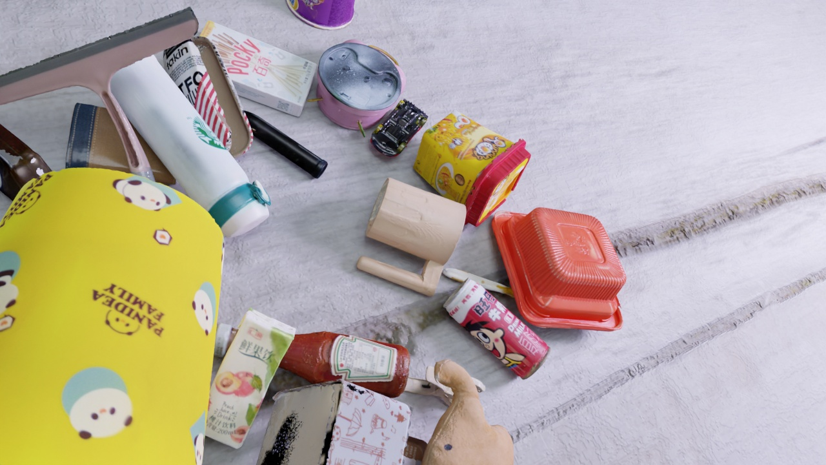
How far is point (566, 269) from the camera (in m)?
0.754
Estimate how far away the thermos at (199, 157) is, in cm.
65.9
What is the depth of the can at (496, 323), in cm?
72.9
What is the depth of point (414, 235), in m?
0.698
